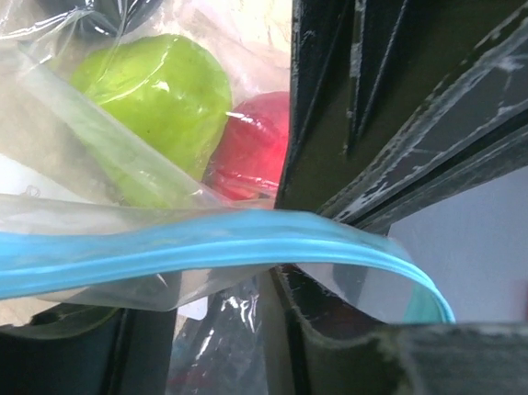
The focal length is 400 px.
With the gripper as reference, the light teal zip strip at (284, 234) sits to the right.
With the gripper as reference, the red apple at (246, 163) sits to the right.
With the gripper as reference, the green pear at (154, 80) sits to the left.
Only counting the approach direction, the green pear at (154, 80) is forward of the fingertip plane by 6 cm.
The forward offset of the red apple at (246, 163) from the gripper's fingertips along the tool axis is 5 cm.
